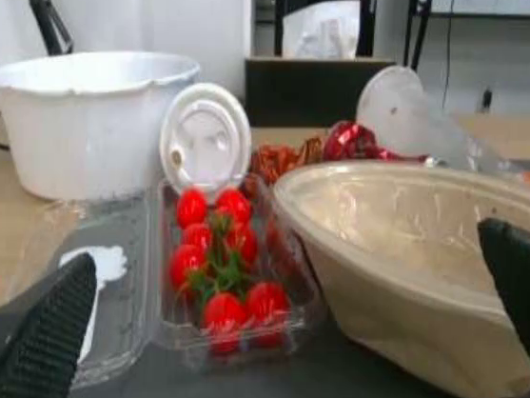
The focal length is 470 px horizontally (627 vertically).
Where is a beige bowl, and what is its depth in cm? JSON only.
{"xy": [386, 228], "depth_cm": 32.7}
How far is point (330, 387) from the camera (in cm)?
26.2
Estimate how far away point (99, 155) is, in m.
0.448
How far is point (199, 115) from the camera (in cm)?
44.0
